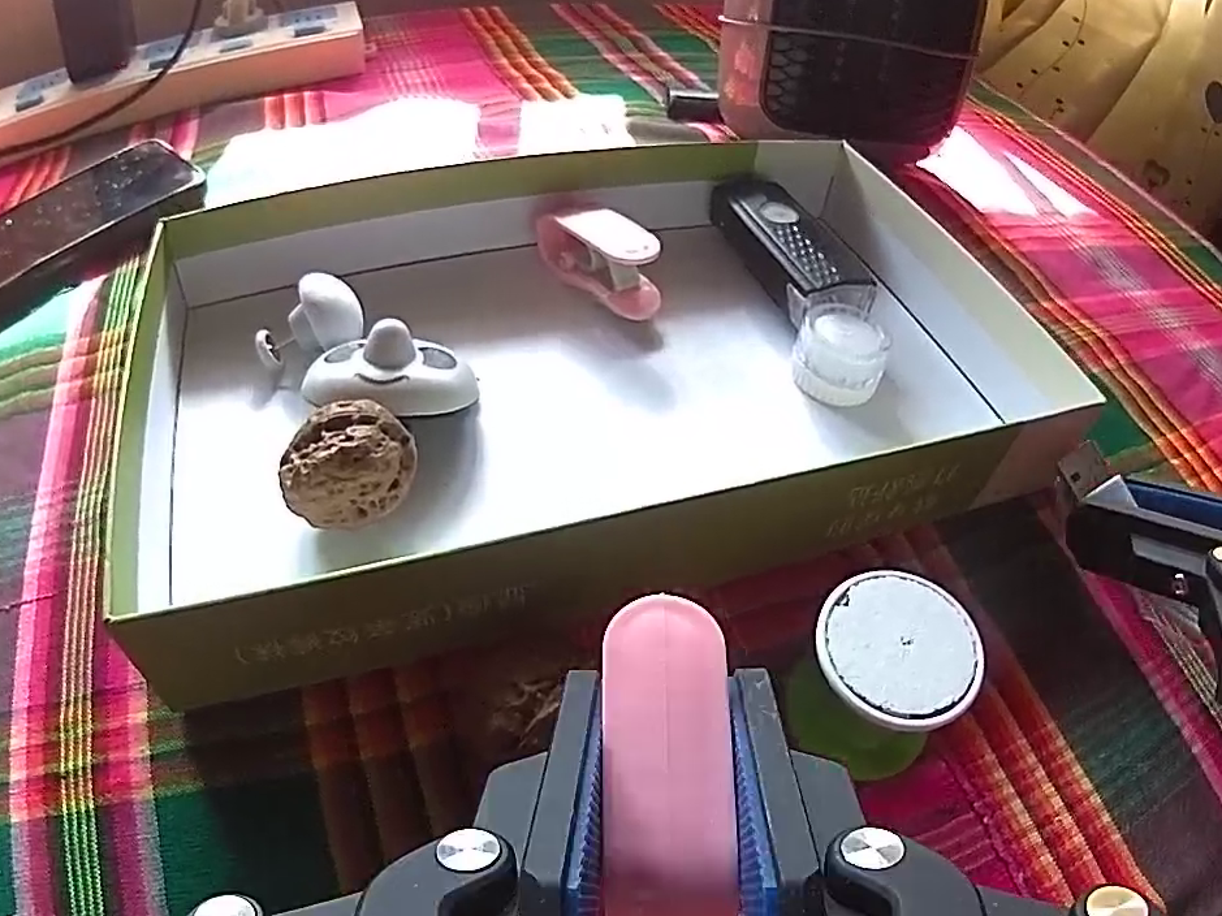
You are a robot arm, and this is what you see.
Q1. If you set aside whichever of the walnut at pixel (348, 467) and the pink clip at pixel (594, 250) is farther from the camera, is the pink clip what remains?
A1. no

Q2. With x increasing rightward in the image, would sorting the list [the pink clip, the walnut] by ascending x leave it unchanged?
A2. no

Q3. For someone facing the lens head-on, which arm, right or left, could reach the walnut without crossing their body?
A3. right

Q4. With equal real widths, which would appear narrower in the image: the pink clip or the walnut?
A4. the pink clip

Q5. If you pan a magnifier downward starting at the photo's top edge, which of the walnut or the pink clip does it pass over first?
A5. the pink clip

